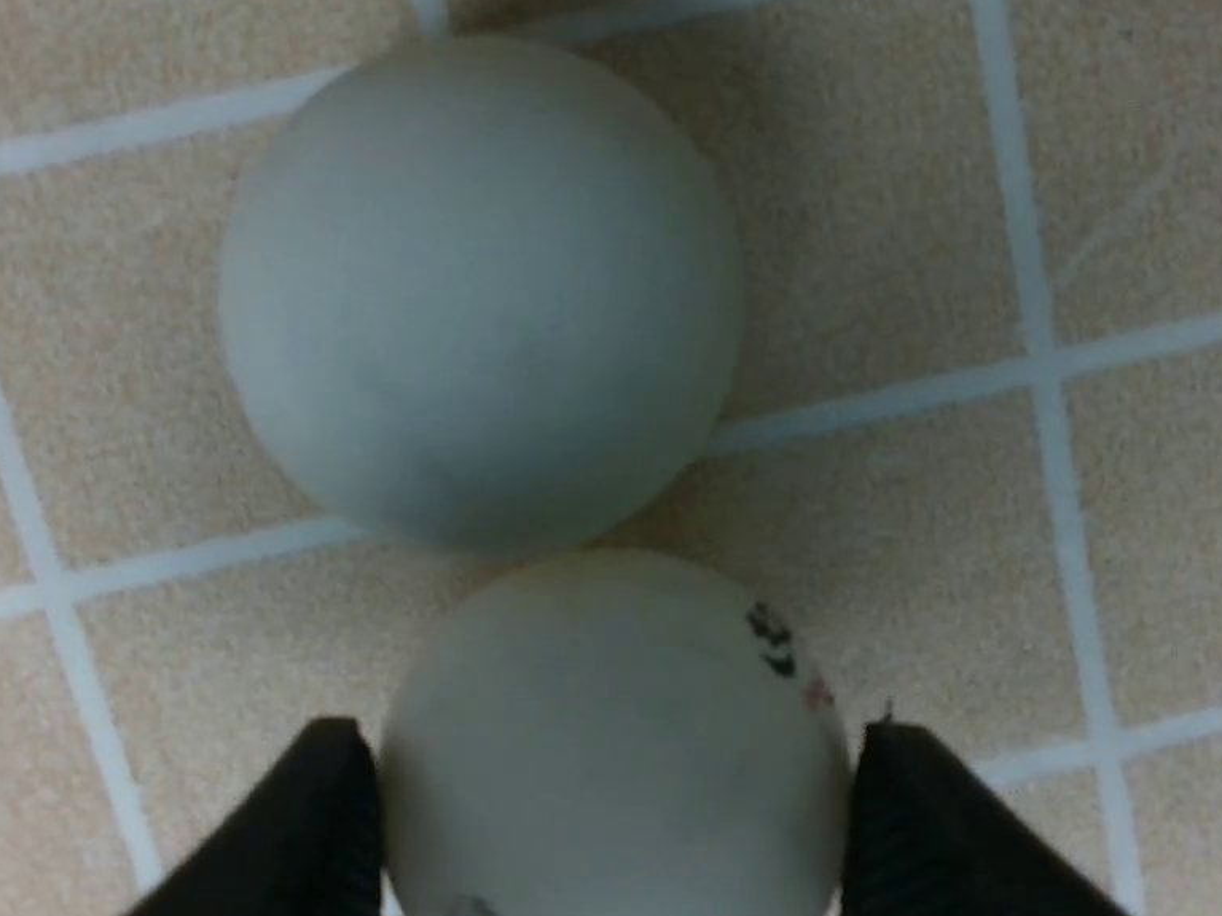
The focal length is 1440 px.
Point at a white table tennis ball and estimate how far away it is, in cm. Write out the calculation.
Pixel: (612, 736)
Endpoints: (383, 790), (846, 790)
Apparent size = 846 − 383 = 463 px
True size ≈ 3.6 cm
Distance = focal length × true size / apparent size = 1440 × 3.6 / 463 = 11.2 cm
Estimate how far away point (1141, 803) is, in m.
0.145
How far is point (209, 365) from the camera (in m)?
0.132
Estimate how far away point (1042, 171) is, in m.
0.131
